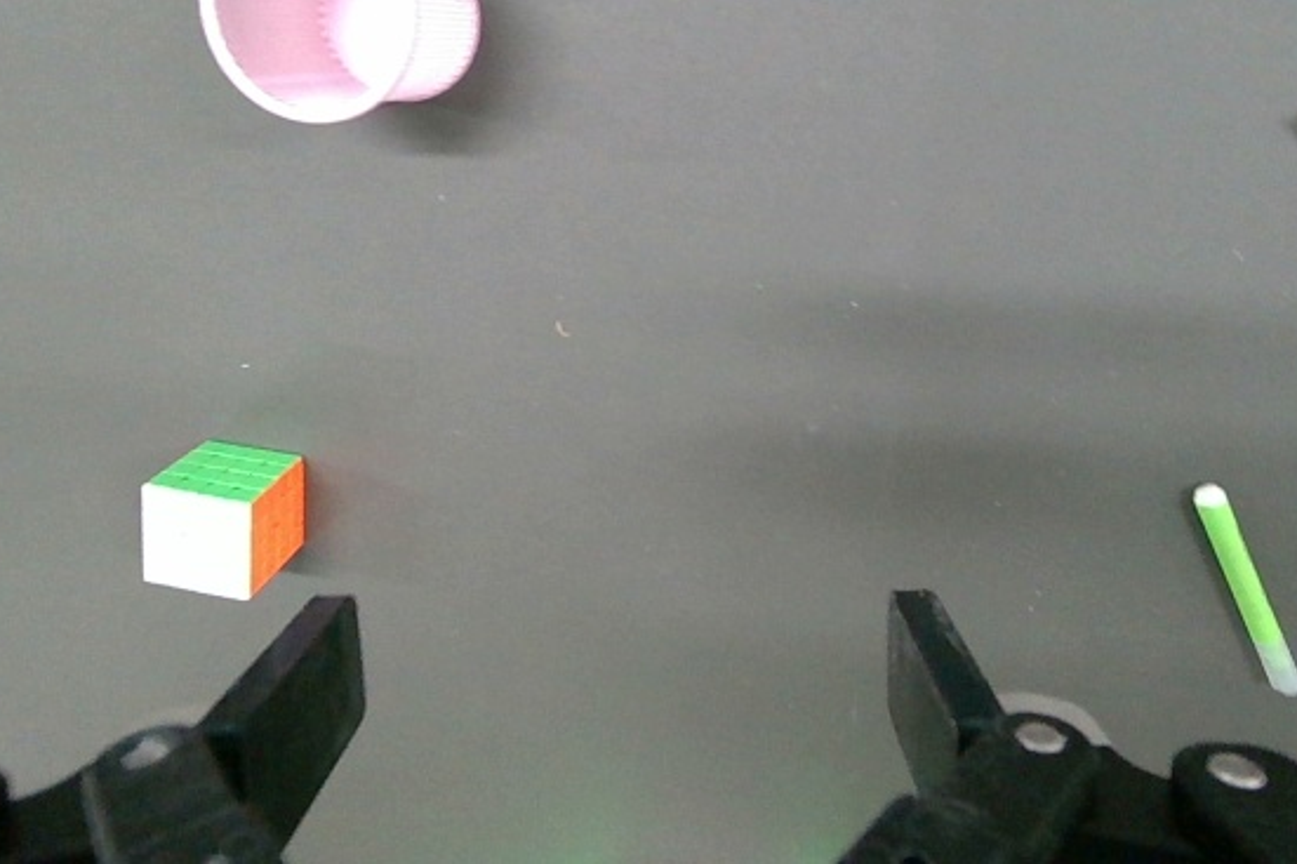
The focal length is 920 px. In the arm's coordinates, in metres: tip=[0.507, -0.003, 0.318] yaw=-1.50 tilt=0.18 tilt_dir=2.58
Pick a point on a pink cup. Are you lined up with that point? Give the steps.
Pink cup: pixel (328, 8)
Spot straight below the gripper: (732, 284)
Error right in the picture ≈ -0.189 m
Error up in the picture ≈ 0.141 m
Picture right, in the arm's axes = (cos(yaw), sin(yaw)) = (cos(-1.50), sin(-1.50)) = (0.071, -0.997)
Picture up, in the arm's axes = (-sin(yaw), cos(yaw)) = (0.997, 0.071)
Move = error right · picture right + error up · picture up = -0.189 · (0.071, -0.997) + 0.141 · (0.997, 0.071) = (0.127, 0.198) m
New position = tip + move = (0.507, -0.003) + (0.127, 0.198) = (0.634, 0.195) m
Length of the move = √(0.127² + 0.198²) = 0.235 m
Lined up (within 0.02 m)? 0.235 ≥ 0.02, so no
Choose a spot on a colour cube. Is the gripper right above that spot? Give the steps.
Colour cube: pixel (227, 516)
Spot straight below the gripper: (732, 284)
Error right in the picture ≈ -0.262 m
Error up in the picture ≈ -0.112 m
Picture right, in the arm's axes = (cos(yaw), sin(yaw)) = (cos(-1.50), sin(-1.50)) = (0.071, -0.997)
Picture up, in the arm's axes = (-sin(yaw), cos(yaw)) = (0.997, 0.071)
Move = error right · picture right + error up · picture up = -0.262 · (0.071, -0.997) + (-0.112) · (0.997, 0.071) = (-0.130, 0.253) m
New position = tip + move = (0.507, -0.003) + (-0.130, 0.253) = (0.377, 0.250) m
Length of the move = √((-0.130)² + 0.253²) = 0.284 m
Lined up (within 0.02 m)? 0.284 ≥ 0.02, so no
